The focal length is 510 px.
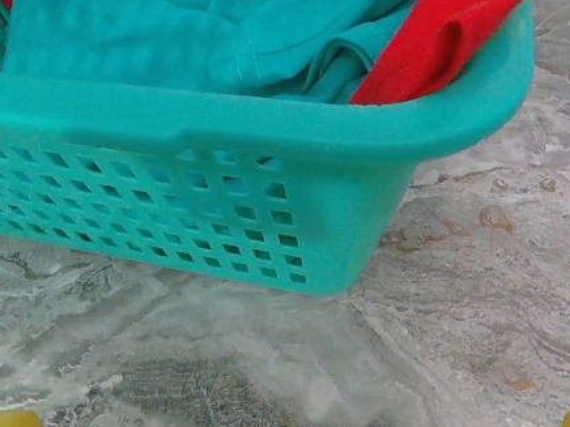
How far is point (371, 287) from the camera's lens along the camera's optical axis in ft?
0.641

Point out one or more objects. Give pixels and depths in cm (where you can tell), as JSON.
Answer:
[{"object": "crumpled teal t-shirt", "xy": [194, 5], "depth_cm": 23.7}, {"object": "teal mesh basket", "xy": [194, 195]}]

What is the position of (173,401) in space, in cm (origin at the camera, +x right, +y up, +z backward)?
(-3.8, -6.3, -16.9)

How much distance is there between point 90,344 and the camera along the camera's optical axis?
0.613 ft

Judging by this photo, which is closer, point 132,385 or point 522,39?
point 522,39

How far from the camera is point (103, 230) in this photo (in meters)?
0.183

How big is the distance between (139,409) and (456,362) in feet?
0.357

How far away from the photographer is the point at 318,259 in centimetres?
16.0

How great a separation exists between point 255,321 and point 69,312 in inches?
2.89

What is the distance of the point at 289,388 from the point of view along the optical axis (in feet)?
0.556

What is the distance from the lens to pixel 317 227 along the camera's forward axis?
5.50 inches

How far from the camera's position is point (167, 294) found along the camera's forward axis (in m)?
0.200

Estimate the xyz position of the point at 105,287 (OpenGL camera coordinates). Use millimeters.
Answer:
(-72, -30, -205)

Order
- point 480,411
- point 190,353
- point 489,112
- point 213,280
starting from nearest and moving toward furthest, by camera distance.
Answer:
point 489,112, point 480,411, point 190,353, point 213,280

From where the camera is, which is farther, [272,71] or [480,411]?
[272,71]

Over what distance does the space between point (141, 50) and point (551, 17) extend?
26.1 centimetres

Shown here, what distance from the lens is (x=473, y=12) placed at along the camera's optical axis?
0.096 meters

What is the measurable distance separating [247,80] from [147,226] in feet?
0.220
